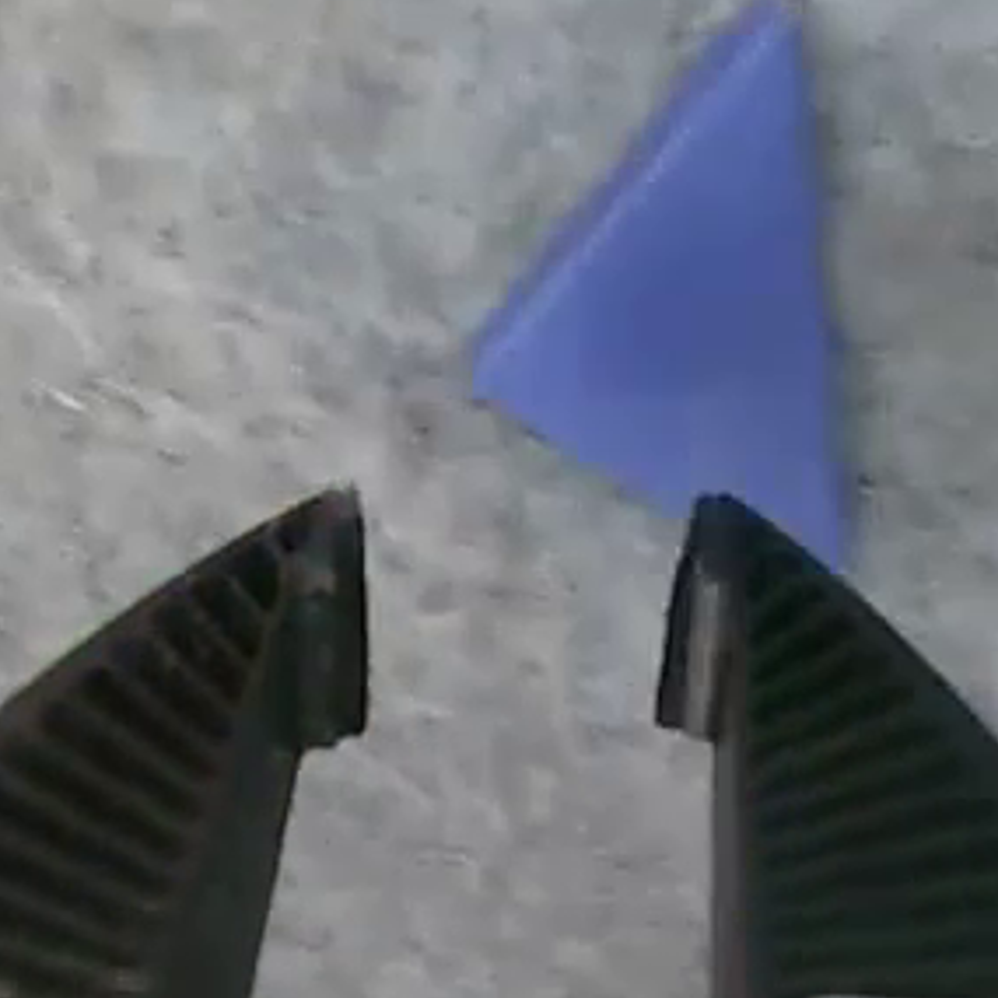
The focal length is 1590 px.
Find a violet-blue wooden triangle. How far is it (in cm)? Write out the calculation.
Location: (695, 313)
Edge pixels: (506, 302), (827, 278)
Apparent size = sqrt((827 - 506)^2 + (302 - 278)^2) = 322 px
True size: about 2.9 cm
Depth = focal length * true size / apparent size = 1590 * 2.9 / 322 = 14.3 cm
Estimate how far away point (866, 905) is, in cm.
8.5
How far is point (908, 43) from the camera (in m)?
0.14
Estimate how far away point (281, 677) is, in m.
0.11
